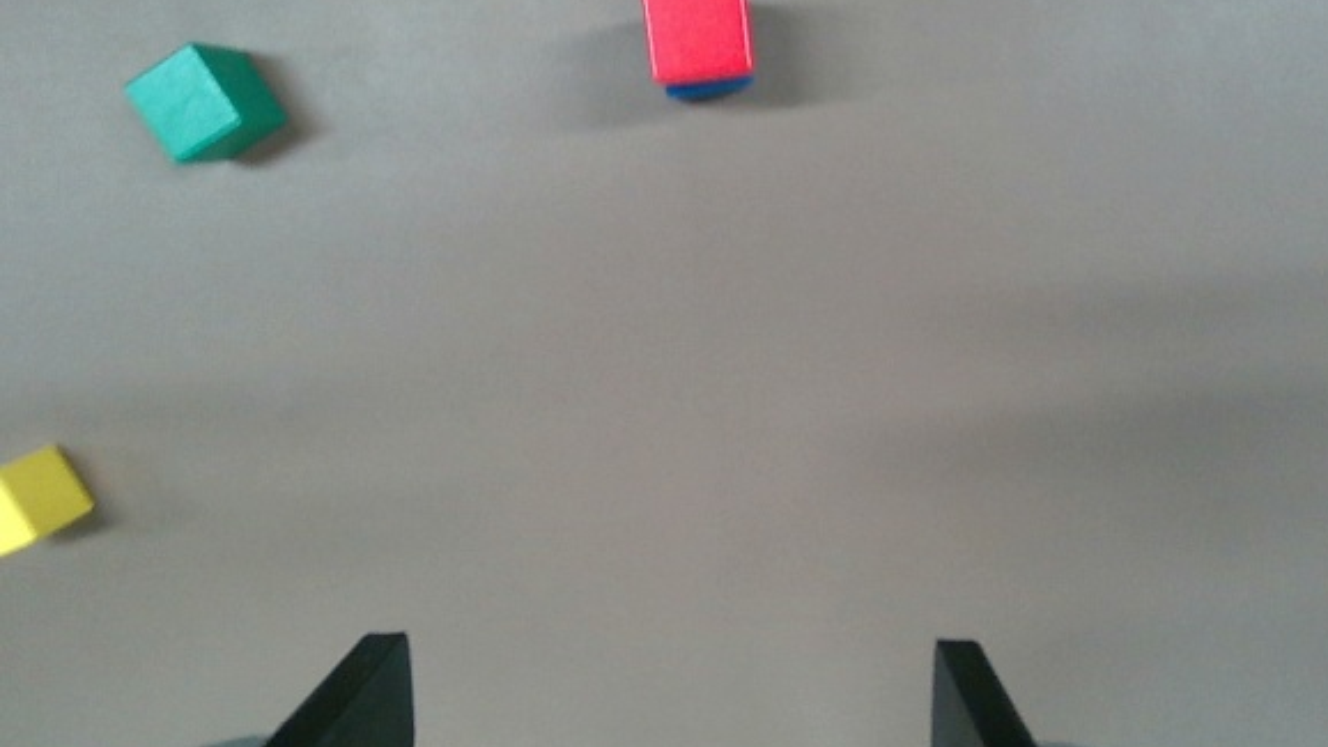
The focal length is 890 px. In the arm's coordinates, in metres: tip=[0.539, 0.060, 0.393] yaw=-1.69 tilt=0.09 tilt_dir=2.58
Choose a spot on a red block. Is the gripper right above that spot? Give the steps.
Red block: pixel (697, 14)
Where the gripper would land: (743, 307)
Offset right in the picture ≈ -0.018 m
Offset up in the picture ≈ 0.158 m
Picture right, in the arm's axes = (cos(yaw), sin(yaw)) = (cos(-1.69), sin(-1.69)) = (-0.119, -0.993)
Picture up, in the arm's axes = (-sin(yaw), cos(yaw)) = (0.993, -0.119)
Move = offset right × picture right + offset up × picture up = -0.018 × (-0.119, -0.993) + 0.158 × (0.993, -0.119) = (0.159, -0.001) m
New position = tip + move = (0.539, 0.060) + (0.159, -0.001) = (0.698, 0.059) m
Length of the move = √(0.159² + (-0.001)²) = 0.159 m
Lined up (within 0.02 m)? 0.159 ≥ 0.02, so no
